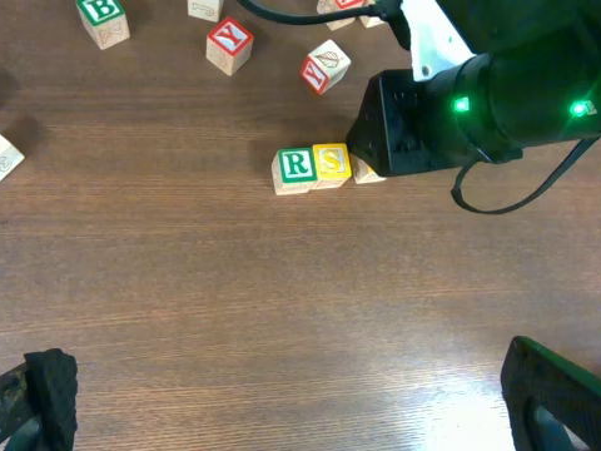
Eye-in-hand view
- point (226, 69) distance to camera: 14.6 in.
- point (319, 419) to point (226, 69) straight line: 12.3 in.
- point (465, 242) depth: 15.5 in.
- point (319, 419) camera distance: 12.8 in.
- point (18, 48) / point (128, 222) distance: 7.2 in.
- camera range to point (26, 49): 13.3 in.
- measured depth of point (128, 222): 12.8 in.
- point (18, 48) depth: 13.2 in.
